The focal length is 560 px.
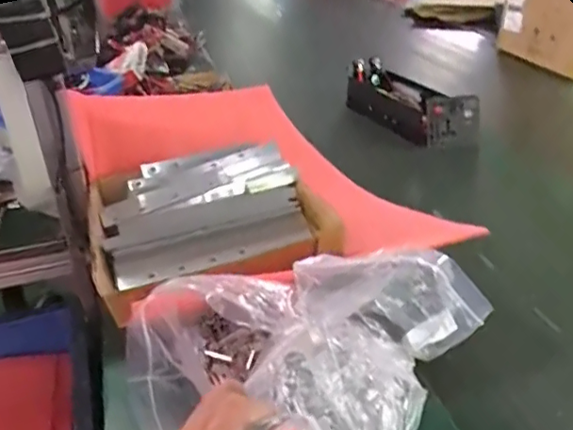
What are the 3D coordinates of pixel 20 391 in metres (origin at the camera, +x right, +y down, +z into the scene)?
(-0.352, 0.233, 0.745)

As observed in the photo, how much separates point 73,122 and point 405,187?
1.595 ft

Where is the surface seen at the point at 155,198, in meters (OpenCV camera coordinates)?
(-0.157, -0.020, 0.679)

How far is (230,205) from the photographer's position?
623 mm

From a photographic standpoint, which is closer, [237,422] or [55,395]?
[237,422]

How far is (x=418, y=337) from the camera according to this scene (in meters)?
0.443

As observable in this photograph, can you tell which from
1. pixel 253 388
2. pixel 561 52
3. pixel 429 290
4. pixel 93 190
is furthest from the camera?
pixel 561 52

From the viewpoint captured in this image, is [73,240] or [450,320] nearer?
[450,320]

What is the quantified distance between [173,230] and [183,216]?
3.0 centimetres

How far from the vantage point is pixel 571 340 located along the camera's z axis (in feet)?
3.369

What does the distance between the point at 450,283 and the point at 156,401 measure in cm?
25.0

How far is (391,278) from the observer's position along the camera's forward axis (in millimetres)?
428

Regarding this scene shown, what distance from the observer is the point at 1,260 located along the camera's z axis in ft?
2.306

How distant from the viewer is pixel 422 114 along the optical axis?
0.927m

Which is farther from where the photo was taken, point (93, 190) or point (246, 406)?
point (93, 190)

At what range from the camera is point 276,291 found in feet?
1.455

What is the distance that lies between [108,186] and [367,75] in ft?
1.857

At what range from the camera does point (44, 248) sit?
0.718 meters

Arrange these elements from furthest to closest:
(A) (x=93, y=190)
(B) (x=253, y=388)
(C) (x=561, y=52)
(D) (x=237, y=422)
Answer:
1. (C) (x=561, y=52)
2. (A) (x=93, y=190)
3. (B) (x=253, y=388)
4. (D) (x=237, y=422)

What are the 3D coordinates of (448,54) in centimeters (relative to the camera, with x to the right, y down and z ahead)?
(45.5, -45.3, 158.8)

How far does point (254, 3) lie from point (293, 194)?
2157mm

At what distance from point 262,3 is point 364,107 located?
1719 mm

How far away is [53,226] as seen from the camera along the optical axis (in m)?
0.768
